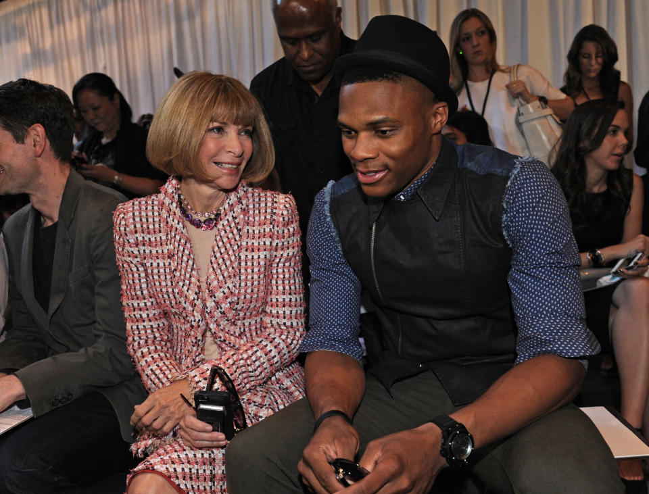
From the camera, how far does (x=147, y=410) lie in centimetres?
201

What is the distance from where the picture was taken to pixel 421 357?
2047mm

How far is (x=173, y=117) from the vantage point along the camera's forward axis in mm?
2207

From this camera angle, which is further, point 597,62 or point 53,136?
point 597,62

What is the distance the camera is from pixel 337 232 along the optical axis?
2107 mm

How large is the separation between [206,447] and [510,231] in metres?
1.10

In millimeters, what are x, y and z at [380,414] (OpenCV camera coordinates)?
(168, 505, 1969)

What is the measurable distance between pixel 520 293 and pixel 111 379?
1463 mm

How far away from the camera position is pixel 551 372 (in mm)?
1688

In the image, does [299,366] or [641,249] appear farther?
[641,249]

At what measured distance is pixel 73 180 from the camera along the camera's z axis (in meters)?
2.60

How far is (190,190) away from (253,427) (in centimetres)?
92

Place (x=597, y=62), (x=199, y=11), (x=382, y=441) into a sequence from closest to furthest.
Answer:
(x=382, y=441)
(x=597, y=62)
(x=199, y=11)

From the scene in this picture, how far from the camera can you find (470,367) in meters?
1.97

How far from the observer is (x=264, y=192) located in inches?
91.8

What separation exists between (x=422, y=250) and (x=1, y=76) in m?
11.8

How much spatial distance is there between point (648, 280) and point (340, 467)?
2250mm

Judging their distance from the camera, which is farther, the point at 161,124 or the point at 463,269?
the point at 161,124

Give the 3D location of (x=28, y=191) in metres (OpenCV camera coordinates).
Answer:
(-1.18, -0.22, 2.61)

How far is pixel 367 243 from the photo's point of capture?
2023mm

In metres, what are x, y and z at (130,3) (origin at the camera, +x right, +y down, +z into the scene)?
(-2.85, -3.56, 9.57)

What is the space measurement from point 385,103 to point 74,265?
1.38m

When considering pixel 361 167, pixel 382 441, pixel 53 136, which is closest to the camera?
pixel 382 441
